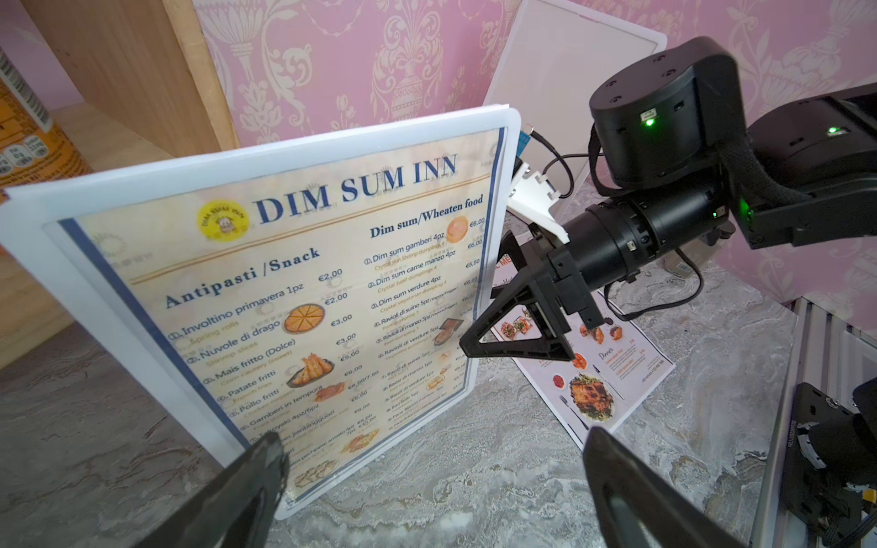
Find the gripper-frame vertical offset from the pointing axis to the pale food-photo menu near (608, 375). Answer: Down 22.7 cm.
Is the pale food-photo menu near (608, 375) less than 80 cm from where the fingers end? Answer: Yes.
